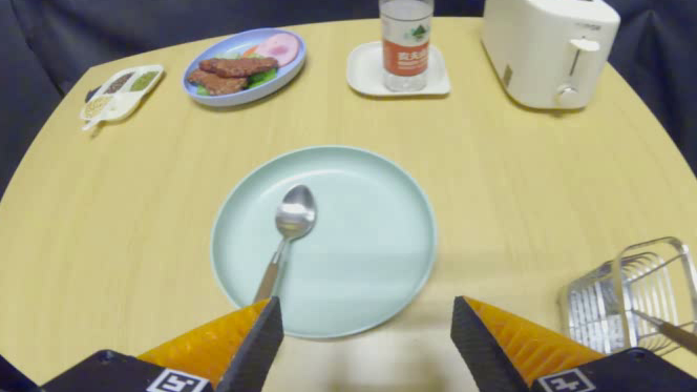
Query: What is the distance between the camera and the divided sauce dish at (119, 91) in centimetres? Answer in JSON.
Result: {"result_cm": 49.8}
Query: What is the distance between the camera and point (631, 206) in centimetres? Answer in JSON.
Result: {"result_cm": 29.4}
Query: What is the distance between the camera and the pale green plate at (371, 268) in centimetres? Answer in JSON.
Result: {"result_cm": 30.3}
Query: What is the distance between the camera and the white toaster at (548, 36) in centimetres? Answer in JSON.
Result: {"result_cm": 28.8}
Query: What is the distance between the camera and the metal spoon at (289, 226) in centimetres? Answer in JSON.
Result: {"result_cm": 32.8}
